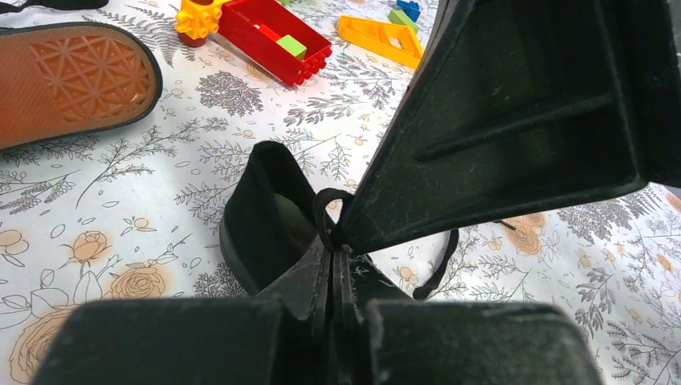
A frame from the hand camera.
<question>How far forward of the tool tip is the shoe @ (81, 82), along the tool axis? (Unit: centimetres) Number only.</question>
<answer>11.0</answer>
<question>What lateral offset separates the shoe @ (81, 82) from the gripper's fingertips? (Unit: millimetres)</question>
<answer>161 left</answer>
